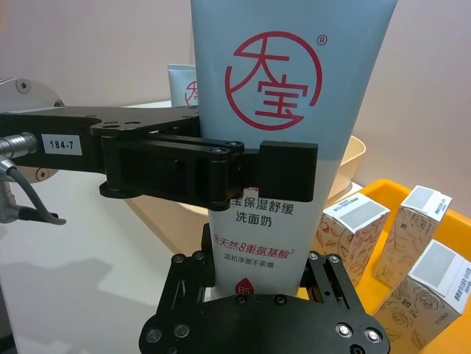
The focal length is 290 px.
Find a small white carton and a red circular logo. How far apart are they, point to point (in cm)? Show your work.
Small white carton: at (429, 299), depth: about 19.0 cm
Red circular logo: at (283, 94), depth: about 9.0 cm
Gap across the image: about 15.5 cm
Depth gap = 19.0 - 9.0 = 10.0 cm
Distance = sqrt(gap across the image^2 + depth gap^2) = sqrt(15.5^2 + 10.0^2) = 18.4 cm
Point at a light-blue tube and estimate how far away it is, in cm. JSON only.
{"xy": [285, 66], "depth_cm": 8.6}
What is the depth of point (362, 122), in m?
0.48
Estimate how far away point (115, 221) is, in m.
0.36
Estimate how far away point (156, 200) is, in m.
0.33
